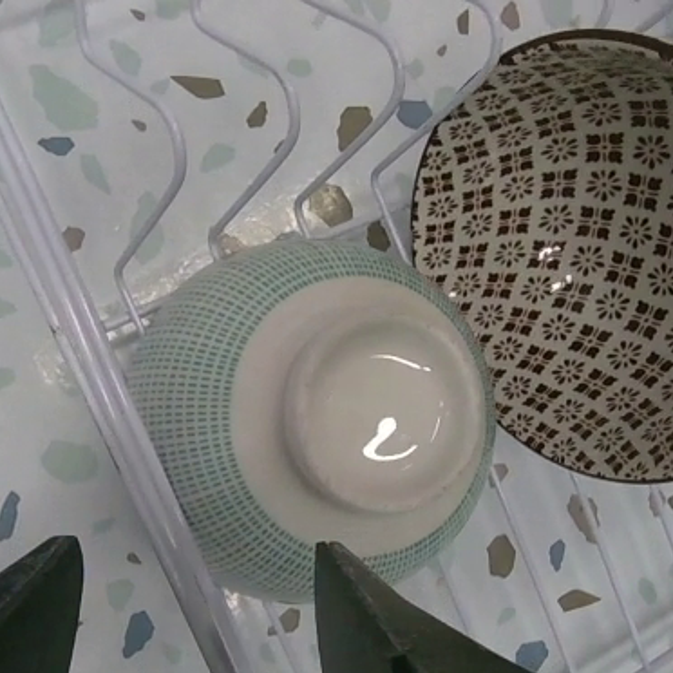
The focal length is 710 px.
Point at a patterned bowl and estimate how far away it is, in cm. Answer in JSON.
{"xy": [310, 384], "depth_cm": 15.5}
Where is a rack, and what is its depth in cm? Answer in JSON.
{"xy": [644, 646], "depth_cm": 27.9}
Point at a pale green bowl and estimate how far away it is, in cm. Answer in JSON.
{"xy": [181, 371], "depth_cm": 17.7}
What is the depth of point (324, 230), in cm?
25.3
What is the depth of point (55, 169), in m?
0.233
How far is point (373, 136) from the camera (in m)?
0.258
